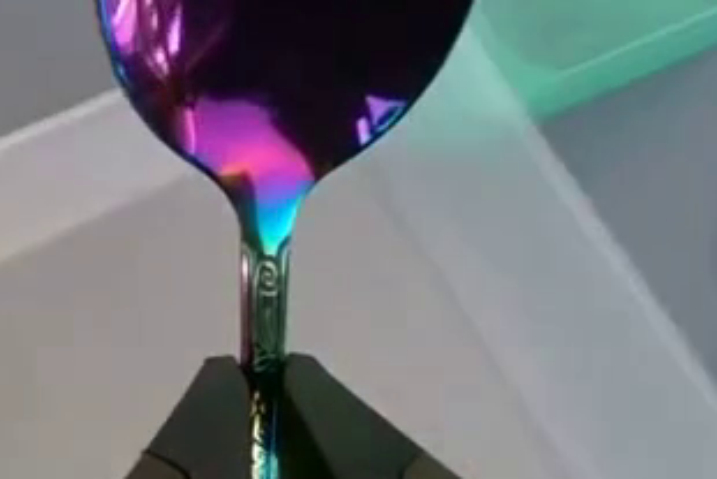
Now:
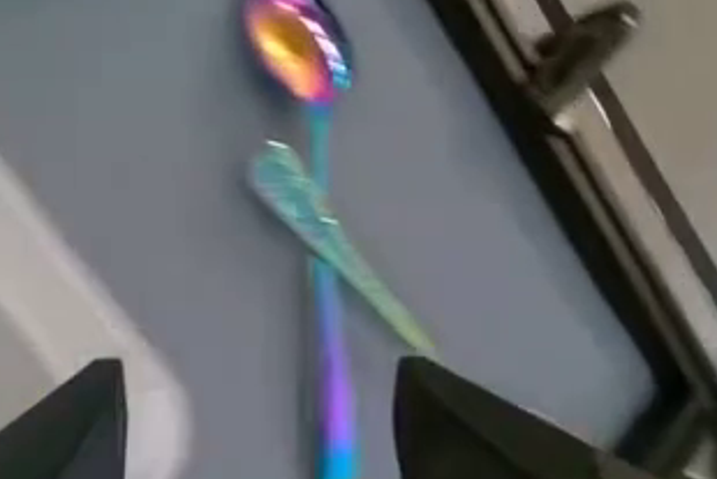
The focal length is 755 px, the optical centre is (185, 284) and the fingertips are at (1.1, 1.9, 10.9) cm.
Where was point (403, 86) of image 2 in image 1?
out of view
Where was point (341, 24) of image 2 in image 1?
out of view
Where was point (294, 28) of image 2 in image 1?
out of view
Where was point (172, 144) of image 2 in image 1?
[705, 305]
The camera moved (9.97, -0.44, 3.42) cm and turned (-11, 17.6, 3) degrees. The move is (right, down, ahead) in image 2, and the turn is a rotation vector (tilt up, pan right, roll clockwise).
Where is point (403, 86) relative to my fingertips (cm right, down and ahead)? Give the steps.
Match in image 1: out of view, so can't triangulate
Estimated depth ~ 31.3 cm
Right of the camera = (x - centre x) * depth / focal length = (403 - 185) * 31.3 / 755 = 9.0 cm
Down from the camera = (y - centre y) * depth / focal length = (86 - 284) * 31.3 / 755 = -8.2 cm
From the fingertips = (right, down, depth) - fingertips = (9.0, -8.2, 31.3) - (1.1, 1.9, 10.9) = (7.9, -10.1, 20.4) cm
Is that point where the fingertips would close? no
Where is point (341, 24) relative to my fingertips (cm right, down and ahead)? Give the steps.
Match in image 1: out of view, so can't triangulate
Estimated depth ~ 30.6 cm
Right of the camera = (x - centre x) * depth / focal length = (341 - 185) * 30.6 / 755 = 6.3 cm
Down from the camera = (y - centre y) * depth / focal length = (24 - 284) * 30.6 / 755 = -10.5 cm
From the fingertips = (right, down, depth) - fingertips = (6.3, -10.5, 30.6) - (1.1, 1.9, 10.9) = (5.2, -12.4, 19.7) cm
Is that point where the fingertips would close? no
